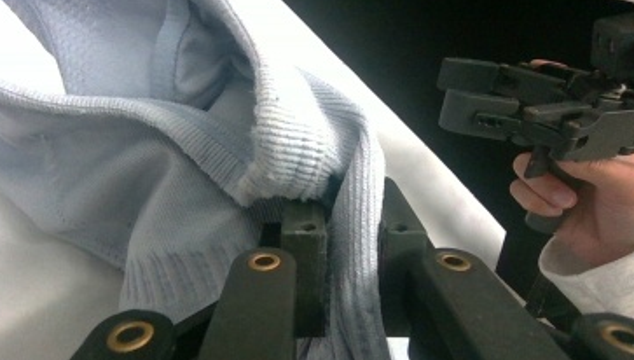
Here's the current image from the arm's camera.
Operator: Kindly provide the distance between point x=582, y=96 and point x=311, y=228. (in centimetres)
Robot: 23.5
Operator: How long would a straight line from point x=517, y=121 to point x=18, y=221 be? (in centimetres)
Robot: 26.0
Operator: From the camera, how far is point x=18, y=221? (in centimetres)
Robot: 16.1
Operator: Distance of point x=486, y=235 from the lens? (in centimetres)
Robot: 38.3
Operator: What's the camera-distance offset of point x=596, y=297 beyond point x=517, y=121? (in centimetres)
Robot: 5.2
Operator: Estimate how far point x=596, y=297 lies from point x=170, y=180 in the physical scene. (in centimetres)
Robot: 30.1
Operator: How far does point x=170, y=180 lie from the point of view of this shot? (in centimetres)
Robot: 13.1
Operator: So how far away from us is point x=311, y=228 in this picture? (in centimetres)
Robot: 8.7
